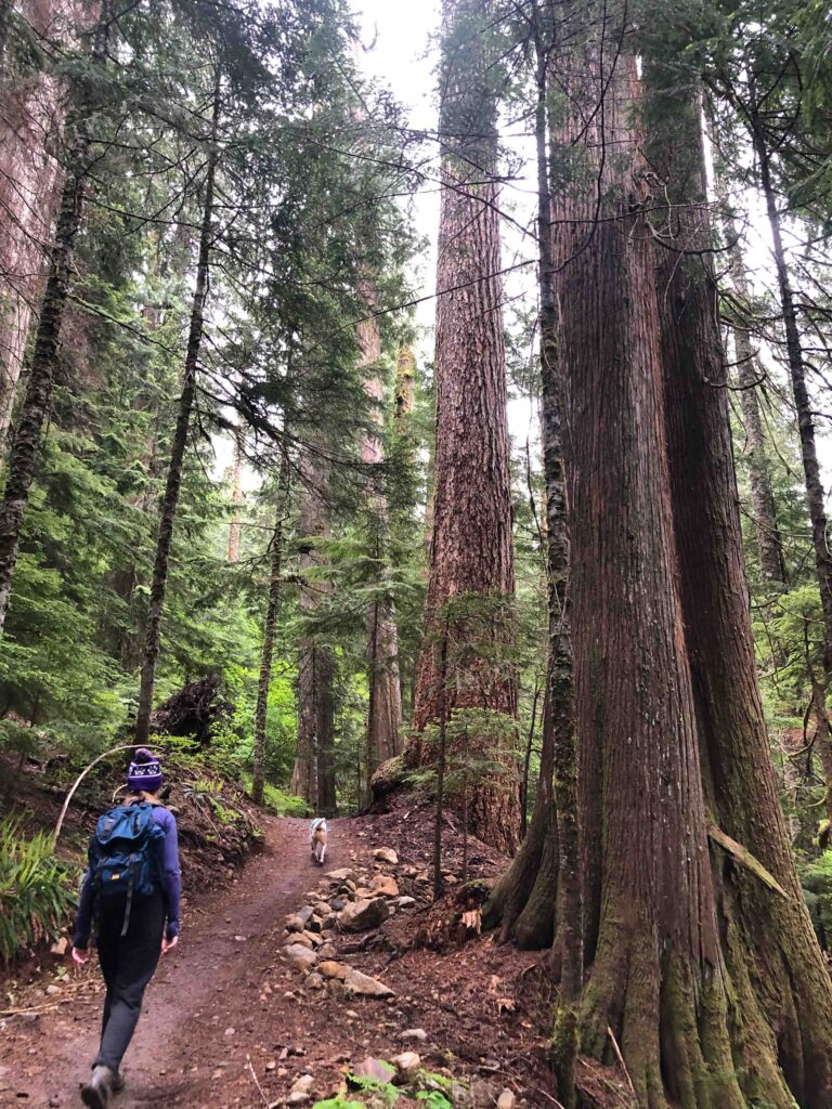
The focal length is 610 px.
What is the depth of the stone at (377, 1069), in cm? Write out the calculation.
Opposite edges: (355, 1064), (394, 1077)
Real size ≈ 20.8 cm
Size in pixels = sqrt((394 - 355)^2 + (1077 - 1064)^2) = 41 px
Distance from the camera = focal length * real size / size in pixels = 610 * 20.8 / 41 = 309.5 cm
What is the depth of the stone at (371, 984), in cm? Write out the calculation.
Opposite edges: (345, 975), (392, 997)
Real size ≈ 35.3 cm
Size in pixels = sqrt((392 - 345)^2 + (997 - 975)^2) = 52 px
Distance from the camera = focal length * real size / size in pixels = 610 * 35.3 / 52 = 414.1 cm
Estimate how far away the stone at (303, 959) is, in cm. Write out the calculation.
Opposite edges: (285, 946), (317, 965)
Real size ≈ 27.9 cm
Size in pixels = sqrt((317 - 285)^2 + (965 - 946)^2) = 37 px
Distance from the camera = focal length * real size / size in pixels = 610 * 27.9 / 37 = 460.0 cm
